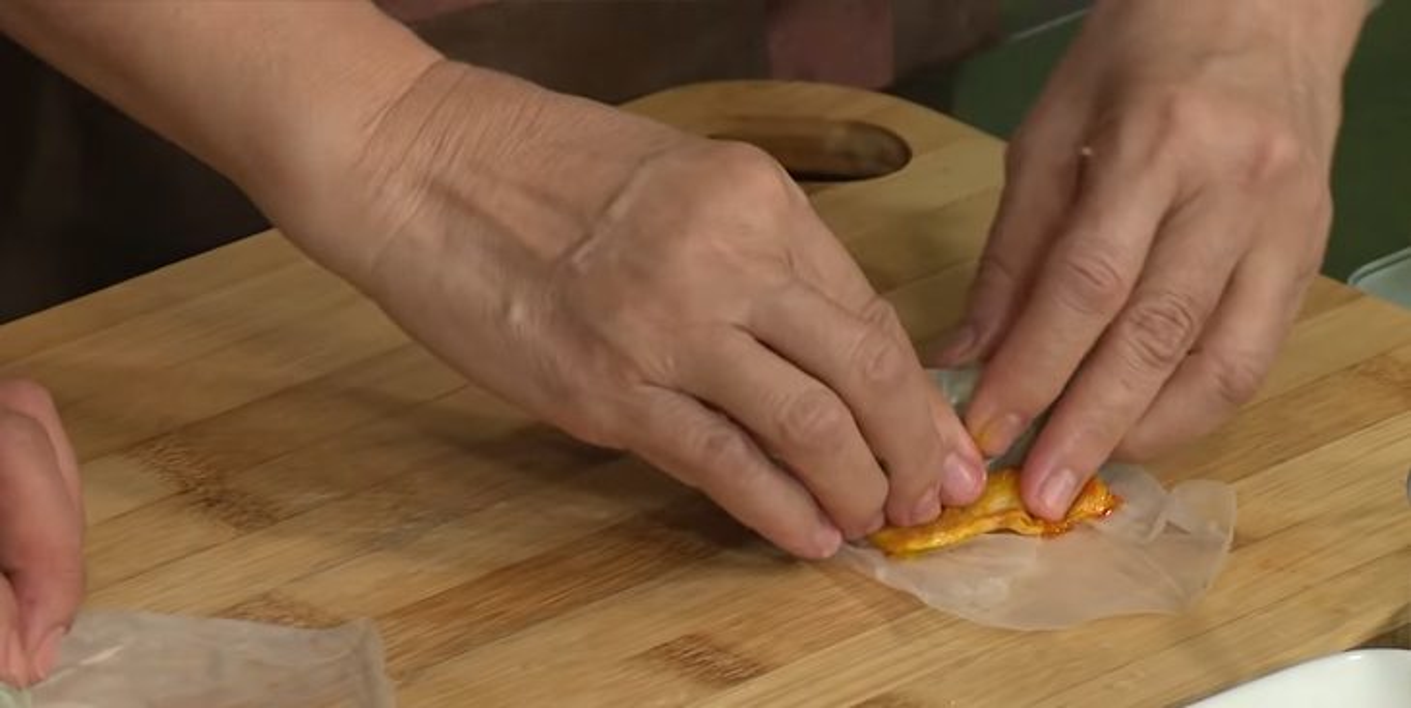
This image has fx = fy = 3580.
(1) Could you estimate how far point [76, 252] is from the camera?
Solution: Roughly 104.5 cm from the viewpoint.
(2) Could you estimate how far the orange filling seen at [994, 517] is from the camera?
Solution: Roughly 85.9 cm from the viewpoint.
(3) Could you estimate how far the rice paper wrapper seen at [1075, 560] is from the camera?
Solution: Roughly 84.9 cm from the viewpoint.
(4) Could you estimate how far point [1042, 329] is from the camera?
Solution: Roughly 86.0 cm from the viewpoint.
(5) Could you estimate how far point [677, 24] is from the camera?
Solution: Roughly 112.0 cm from the viewpoint.
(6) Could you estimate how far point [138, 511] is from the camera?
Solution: Roughly 87.7 cm from the viewpoint.
